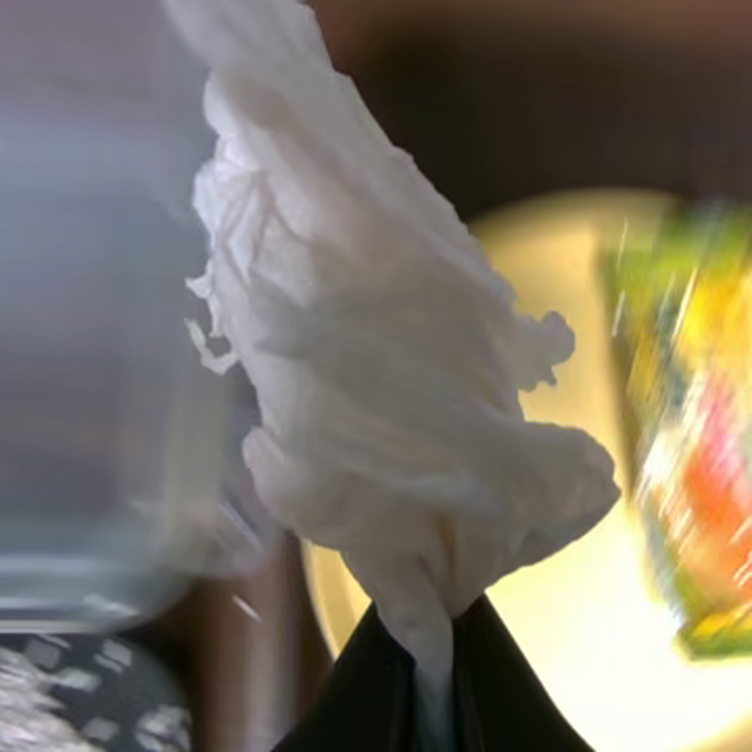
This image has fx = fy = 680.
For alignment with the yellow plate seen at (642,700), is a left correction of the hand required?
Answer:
no
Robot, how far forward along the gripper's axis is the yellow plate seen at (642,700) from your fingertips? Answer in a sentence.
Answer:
The remaining forward travel before the fingers are even with the yellow plate seen at (642,700) is 0.074 m.
